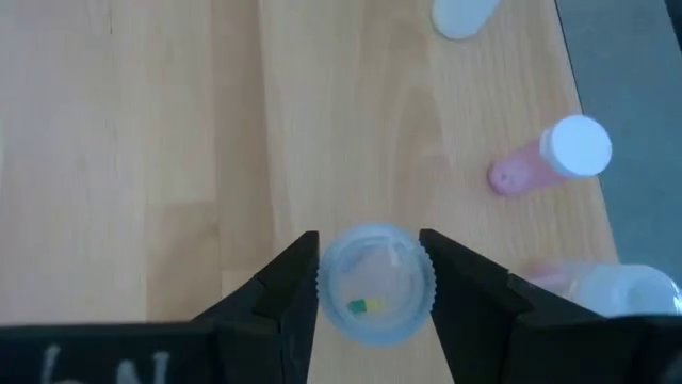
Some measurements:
What is the distance between the bottle at (375, 283) and point (664, 89), measured point to point?
[A] 1475 mm [B] 3133 mm
[A] 1475 mm
Let me check the distance from point (635, 63) to point (452, 85).
[A] 199 mm [B] 688 mm [C] 370 mm [D] 1280 mm
[D] 1280 mm
What's the straight distance from point (341, 354) over to point (208, 190)?
[A] 69 mm [B] 140 mm
[B] 140 mm
What's the z-distance of point (664, 89) from the camera?
[A] 2342 mm [B] 1093 mm [C] 5021 mm
[B] 1093 mm
Which has the larger depth value, point (269, 138) or the bottle at (375, 283)?
[A] point (269, 138) [B] the bottle at (375, 283)
[A] point (269, 138)
